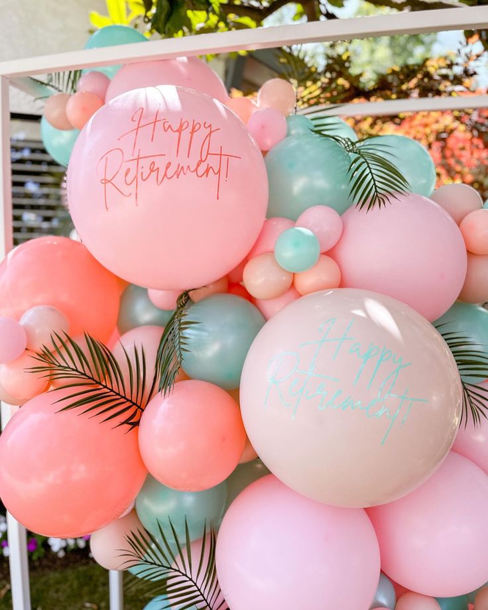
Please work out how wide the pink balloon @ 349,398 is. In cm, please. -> 40.6 cm
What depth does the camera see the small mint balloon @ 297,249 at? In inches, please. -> 63.5 in
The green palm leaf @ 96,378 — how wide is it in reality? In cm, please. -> 14.0 cm
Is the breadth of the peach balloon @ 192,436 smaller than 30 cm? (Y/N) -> Y
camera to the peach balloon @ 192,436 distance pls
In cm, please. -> 162.2 cm
